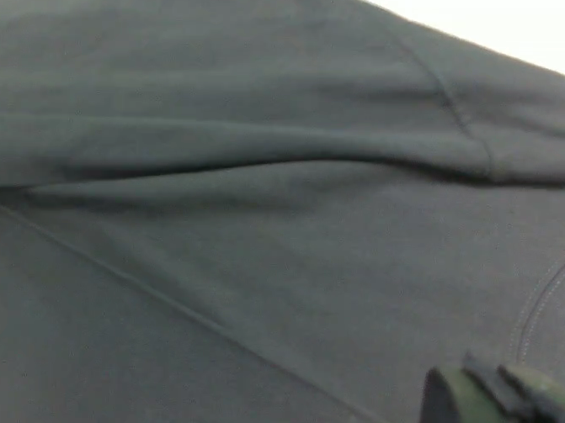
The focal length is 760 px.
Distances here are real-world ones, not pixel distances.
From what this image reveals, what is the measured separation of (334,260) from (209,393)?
0.286ft

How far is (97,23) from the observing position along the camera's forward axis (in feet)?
1.382

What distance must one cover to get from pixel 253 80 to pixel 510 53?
0.137 m

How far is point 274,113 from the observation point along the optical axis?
402 millimetres

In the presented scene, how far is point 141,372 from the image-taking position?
0.338 meters

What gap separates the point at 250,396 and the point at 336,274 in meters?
0.071

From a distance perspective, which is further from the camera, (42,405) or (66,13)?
(66,13)

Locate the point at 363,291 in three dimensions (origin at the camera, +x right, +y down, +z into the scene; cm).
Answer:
(3.7, 3.7, 36.0)

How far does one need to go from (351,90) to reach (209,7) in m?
0.095

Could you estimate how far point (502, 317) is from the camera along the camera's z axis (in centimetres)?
35.6

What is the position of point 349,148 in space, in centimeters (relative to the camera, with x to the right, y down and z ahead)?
(3.3, -3.2, 38.9)

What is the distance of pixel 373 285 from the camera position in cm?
36.2

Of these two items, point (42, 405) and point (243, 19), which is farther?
point (243, 19)

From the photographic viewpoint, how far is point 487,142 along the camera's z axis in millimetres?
394

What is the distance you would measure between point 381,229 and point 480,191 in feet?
0.175

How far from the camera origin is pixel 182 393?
0.334 m

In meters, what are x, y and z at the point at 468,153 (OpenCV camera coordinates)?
(0.091, -0.029, 0.391)

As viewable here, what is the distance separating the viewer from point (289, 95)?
0.407 meters

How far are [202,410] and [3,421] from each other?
0.088m

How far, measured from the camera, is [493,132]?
39.7cm
